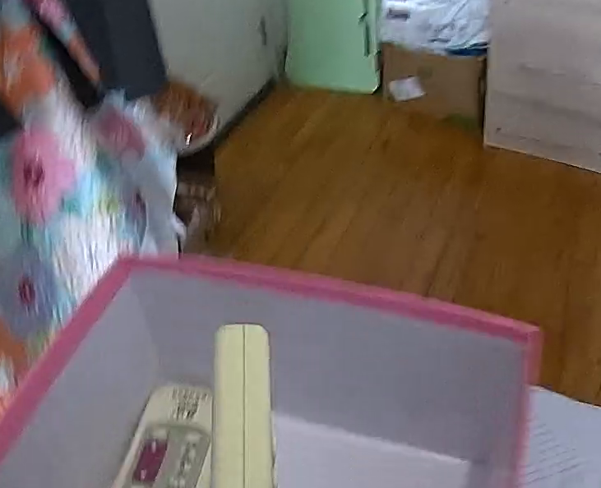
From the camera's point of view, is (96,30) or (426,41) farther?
(426,41)

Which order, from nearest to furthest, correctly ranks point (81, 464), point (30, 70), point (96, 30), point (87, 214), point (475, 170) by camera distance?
point (81, 464), point (96, 30), point (30, 70), point (87, 214), point (475, 170)

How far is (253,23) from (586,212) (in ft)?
4.383

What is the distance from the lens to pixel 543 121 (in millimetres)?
1818

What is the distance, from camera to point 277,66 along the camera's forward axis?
2420 millimetres

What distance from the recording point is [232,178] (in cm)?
190.5

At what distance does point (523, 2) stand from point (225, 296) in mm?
1680

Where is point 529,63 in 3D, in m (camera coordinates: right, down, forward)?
(0.694, -0.574, 1.729)

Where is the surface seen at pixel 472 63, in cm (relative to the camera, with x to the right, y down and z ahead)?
(56.0, -60.7, 190.2)

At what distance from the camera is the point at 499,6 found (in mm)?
1669

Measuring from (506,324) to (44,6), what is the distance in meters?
0.870

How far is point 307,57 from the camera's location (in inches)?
92.50

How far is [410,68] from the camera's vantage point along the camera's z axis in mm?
2043

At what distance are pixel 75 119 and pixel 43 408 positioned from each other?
0.836 meters

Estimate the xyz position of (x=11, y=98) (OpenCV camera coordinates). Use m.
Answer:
(-0.459, -0.257, 0.910)

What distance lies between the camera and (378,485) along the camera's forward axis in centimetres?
30.4

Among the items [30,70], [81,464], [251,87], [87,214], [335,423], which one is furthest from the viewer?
[251,87]

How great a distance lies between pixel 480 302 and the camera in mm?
1407

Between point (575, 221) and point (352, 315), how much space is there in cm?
156.4

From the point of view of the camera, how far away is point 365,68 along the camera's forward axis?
2272mm

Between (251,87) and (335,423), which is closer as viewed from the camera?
(335,423)

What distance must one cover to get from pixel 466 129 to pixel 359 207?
23.36 inches

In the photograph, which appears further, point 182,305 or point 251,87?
point 251,87
